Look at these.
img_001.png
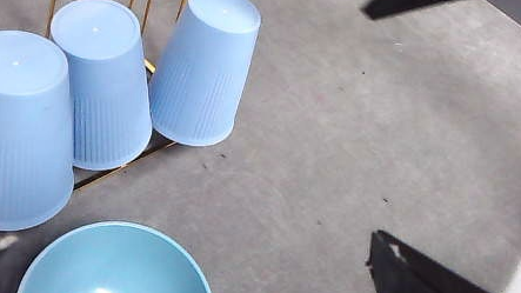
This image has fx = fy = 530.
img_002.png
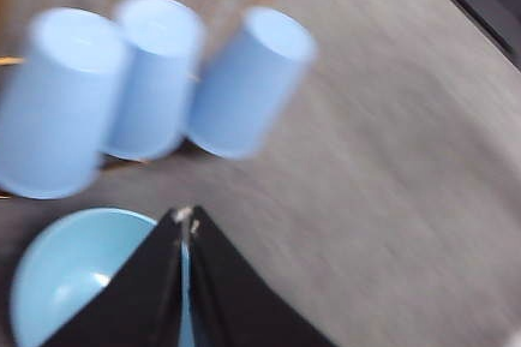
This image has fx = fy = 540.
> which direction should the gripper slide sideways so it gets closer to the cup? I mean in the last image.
left
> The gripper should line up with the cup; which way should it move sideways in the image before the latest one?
left
